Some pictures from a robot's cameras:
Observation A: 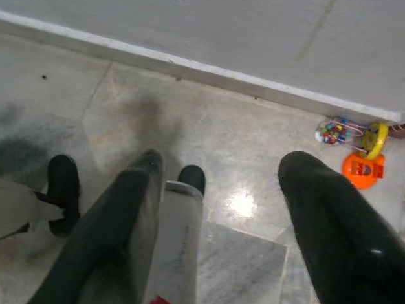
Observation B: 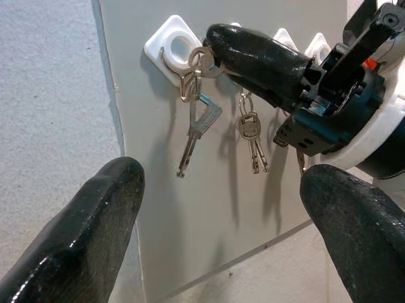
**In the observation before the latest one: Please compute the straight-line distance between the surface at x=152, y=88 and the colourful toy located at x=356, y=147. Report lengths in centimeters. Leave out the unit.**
52.2

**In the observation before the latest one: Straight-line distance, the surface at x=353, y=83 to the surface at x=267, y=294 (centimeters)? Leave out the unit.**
50.0

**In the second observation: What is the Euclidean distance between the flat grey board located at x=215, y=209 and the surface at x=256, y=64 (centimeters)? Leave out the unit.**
14.1

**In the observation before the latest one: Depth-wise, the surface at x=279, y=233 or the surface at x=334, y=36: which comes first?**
surface at x=334, y=36

